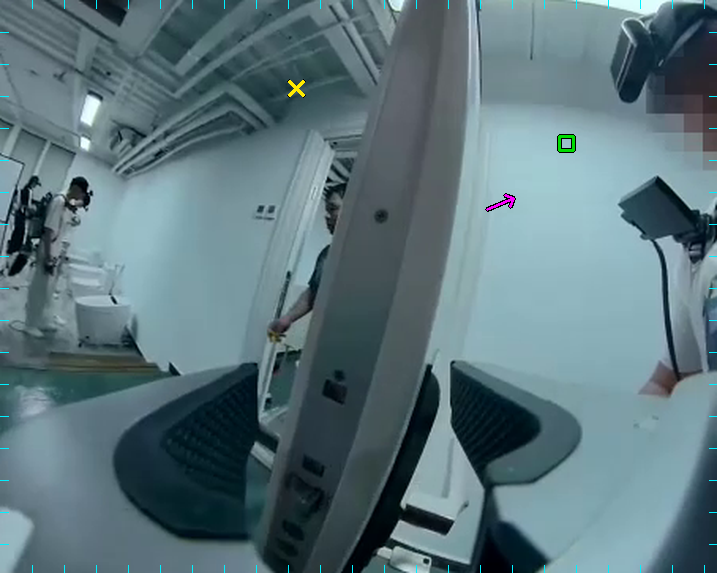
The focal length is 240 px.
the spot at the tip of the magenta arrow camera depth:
0.83 m
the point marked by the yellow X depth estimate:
1.64 m
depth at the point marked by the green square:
0.74 m
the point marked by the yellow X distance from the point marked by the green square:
2.08 m
